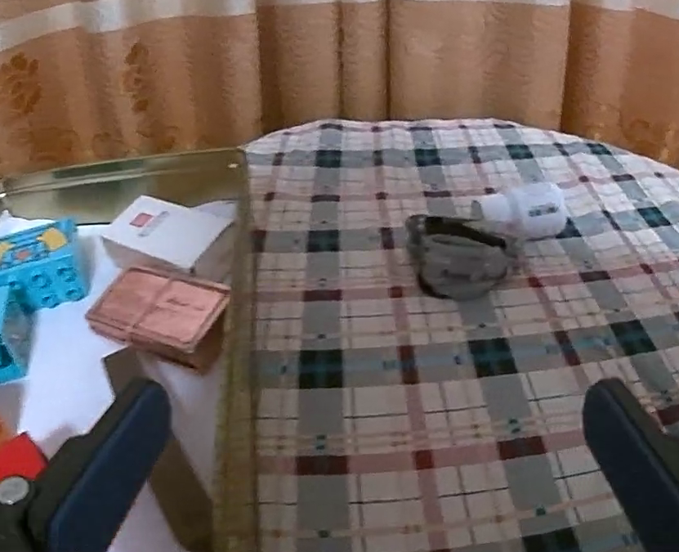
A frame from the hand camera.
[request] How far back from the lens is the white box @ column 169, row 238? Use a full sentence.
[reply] From the viewpoint of this photo, the white box @ column 169, row 238 is 25.5 centimeters away.
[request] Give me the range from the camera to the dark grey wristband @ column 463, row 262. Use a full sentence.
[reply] Seen from the camera, the dark grey wristband @ column 463, row 262 lies at a depth of 25.8 centimeters.
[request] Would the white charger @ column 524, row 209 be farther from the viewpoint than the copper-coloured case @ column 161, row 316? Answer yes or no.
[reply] Yes.
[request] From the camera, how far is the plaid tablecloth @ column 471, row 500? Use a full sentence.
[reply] The estimated depth of the plaid tablecloth @ column 471, row 500 from the camera is 17.6 centimeters.
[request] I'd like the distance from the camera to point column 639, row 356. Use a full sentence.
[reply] From the viewpoint of this photo, point column 639, row 356 is 22.4 centimeters away.
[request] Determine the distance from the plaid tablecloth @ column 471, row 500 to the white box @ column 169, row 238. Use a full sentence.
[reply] Measured point to point, the plaid tablecloth @ column 471, row 500 and the white box @ column 169, row 238 are 19.4 centimeters apart.
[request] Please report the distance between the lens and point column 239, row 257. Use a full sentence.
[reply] Along the camera's viewing axis, point column 239, row 257 is 21.9 centimeters out.
